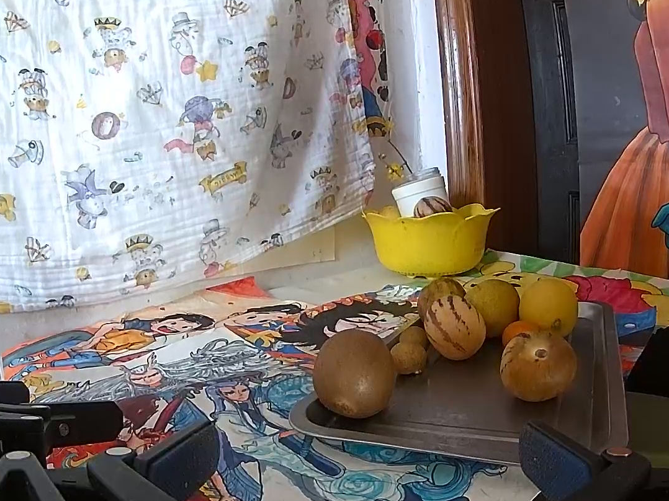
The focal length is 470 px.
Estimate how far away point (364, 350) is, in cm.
29.6
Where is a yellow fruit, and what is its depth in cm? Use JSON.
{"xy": [548, 306], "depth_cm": 37.3}
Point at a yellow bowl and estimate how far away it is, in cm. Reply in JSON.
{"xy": [437, 245], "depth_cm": 64.5}
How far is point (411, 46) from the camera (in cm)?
78.8
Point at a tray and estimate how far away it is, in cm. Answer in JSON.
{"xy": [455, 410], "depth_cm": 29.8}
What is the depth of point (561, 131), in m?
0.848
